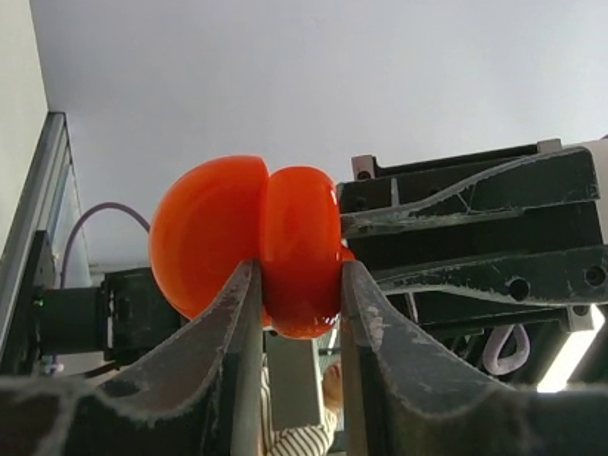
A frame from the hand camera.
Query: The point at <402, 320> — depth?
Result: 0.101 m.
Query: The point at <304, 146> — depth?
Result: 0.849 m.
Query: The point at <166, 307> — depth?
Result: 0.534 m.
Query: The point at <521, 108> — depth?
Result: 0.876 m.
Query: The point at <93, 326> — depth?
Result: 0.529 m.
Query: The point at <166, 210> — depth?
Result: 0.150 m.
